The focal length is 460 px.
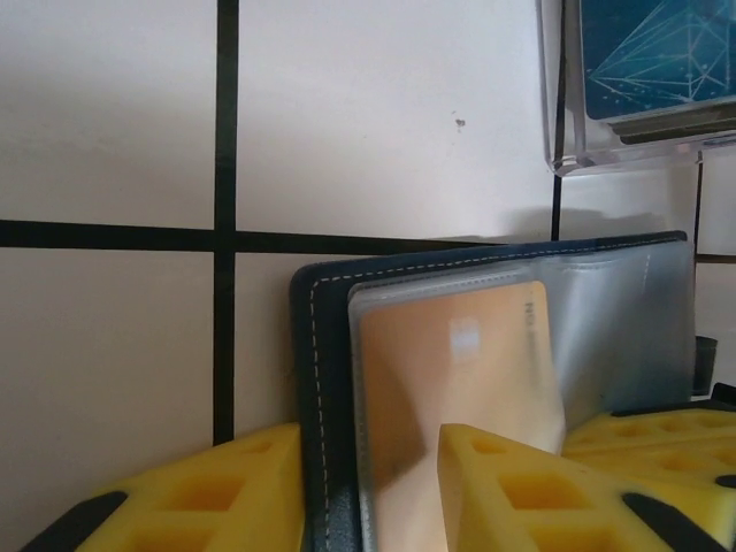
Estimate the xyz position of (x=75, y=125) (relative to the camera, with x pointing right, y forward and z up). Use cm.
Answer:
(-4.5, 7.0, 2.4)

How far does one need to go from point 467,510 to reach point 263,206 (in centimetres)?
6.3

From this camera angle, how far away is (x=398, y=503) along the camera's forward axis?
3.73 inches

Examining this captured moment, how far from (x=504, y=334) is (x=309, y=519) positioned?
0.192ft

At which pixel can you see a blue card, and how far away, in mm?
(656,59), 118 mm

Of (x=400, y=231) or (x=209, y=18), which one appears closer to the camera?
(x=209, y=18)

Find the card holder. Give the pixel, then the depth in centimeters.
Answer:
[552, 127], 13.4 centimeters

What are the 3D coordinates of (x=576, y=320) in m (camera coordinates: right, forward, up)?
(0.060, 0.130, -0.012)

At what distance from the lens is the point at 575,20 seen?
0.13m

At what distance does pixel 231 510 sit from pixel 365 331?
0.128ft

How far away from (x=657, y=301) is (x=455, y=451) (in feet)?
0.38

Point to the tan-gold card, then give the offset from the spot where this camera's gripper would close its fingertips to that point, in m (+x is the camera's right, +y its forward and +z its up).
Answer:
[460,368], offset (0.020, 0.008, 0.014)

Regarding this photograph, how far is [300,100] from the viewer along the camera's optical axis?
9.0 cm

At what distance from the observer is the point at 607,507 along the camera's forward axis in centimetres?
6.0

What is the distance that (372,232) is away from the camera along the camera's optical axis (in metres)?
0.10

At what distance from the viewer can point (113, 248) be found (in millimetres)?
74

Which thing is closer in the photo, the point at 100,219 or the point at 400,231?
the point at 100,219

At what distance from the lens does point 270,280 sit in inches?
3.50

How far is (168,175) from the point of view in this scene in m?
0.08
